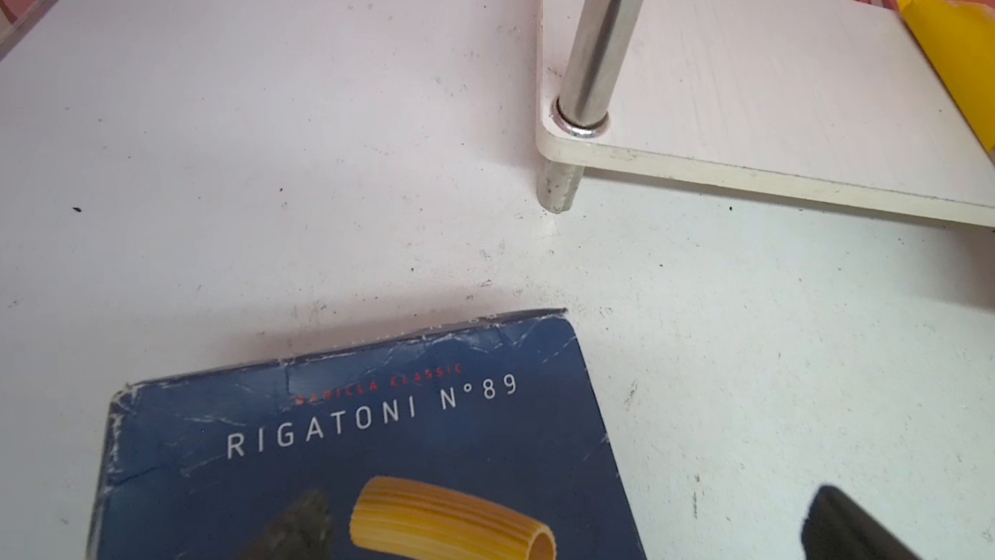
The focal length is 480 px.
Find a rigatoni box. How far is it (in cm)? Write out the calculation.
Location: (363, 515)
Edges: (97, 497), (625, 497)
Span in pixels = 625 − 97 = 528 px
True span ≈ 14.5 cm
Distance = focal length × true span ÷ span in pixels = 480 × 14.5 ÷ 528 = 13.2 cm
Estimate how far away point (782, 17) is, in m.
0.352
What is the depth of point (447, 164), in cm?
29.4
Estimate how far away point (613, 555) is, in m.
0.146
